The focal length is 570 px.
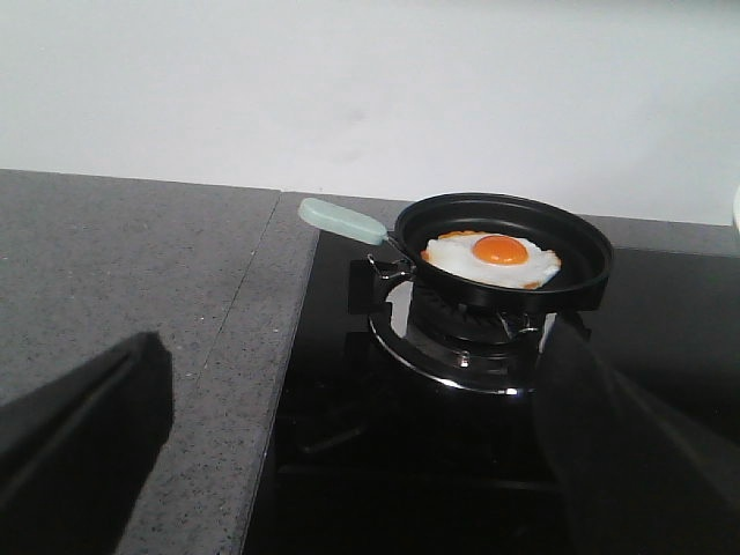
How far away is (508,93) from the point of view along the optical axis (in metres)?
0.656

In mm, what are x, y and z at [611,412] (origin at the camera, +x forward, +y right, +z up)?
(84, 35, -24)

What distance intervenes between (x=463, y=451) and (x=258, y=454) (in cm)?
12.8

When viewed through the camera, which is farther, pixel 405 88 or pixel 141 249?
pixel 405 88

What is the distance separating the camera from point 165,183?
2.342 ft

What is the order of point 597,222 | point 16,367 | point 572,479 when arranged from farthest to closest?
1. point 597,222
2. point 16,367
3. point 572,479

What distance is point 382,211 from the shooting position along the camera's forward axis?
694mm

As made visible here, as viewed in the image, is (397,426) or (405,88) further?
(405,88)

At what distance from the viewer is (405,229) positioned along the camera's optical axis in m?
0.459

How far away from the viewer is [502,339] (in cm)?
41.9

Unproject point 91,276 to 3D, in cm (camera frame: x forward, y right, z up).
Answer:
(51.2, -25.0, -2.2)

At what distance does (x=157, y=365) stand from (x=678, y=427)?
0.255 ft

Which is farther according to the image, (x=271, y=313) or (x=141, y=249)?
(x=141, y=249)

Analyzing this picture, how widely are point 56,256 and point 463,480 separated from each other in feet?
1.389

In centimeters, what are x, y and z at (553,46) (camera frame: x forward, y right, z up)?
(62.9, 20.1, 22.6)

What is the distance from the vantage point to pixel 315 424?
370mm

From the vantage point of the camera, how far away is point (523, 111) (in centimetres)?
66.6

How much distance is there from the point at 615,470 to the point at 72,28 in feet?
2.331

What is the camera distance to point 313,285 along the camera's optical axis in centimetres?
52.4

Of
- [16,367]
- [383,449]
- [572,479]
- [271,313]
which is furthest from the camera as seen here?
[271,313]

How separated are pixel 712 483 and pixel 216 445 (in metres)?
0.333

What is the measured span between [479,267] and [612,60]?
0.361 metres

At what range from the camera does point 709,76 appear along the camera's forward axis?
0.643 metres
